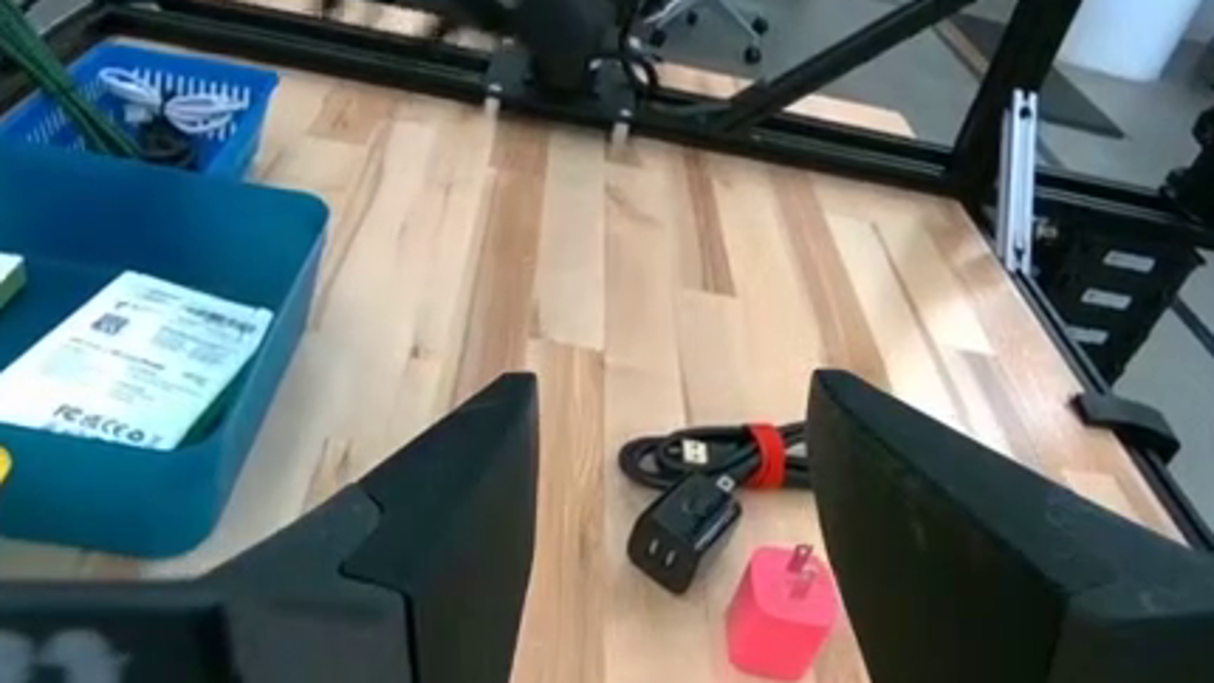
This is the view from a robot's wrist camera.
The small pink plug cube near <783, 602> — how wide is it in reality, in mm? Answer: It's about 37 mm across.
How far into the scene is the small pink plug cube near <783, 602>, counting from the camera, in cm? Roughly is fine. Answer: It's about 36 cm away.
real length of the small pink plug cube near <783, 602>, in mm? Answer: around 56 mm
